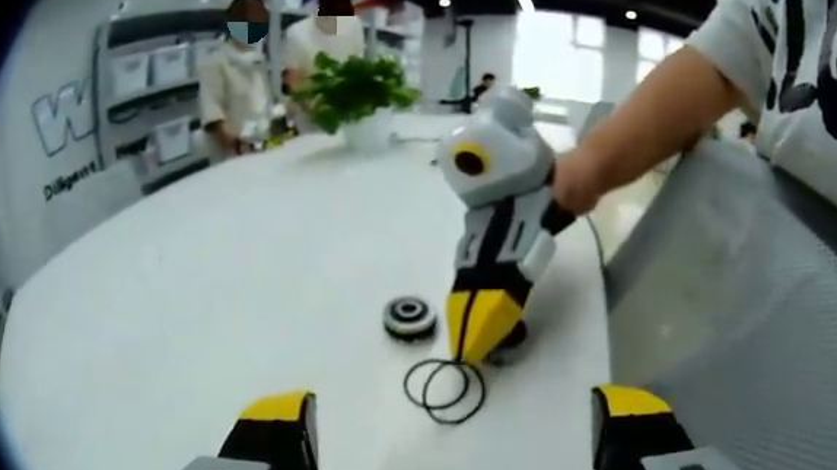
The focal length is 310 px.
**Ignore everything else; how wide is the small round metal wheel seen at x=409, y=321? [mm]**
40mm

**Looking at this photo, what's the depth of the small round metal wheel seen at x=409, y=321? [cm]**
23.0cm

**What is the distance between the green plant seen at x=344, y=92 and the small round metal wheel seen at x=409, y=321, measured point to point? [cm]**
72.5cm

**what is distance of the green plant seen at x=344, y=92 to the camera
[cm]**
71.7cm

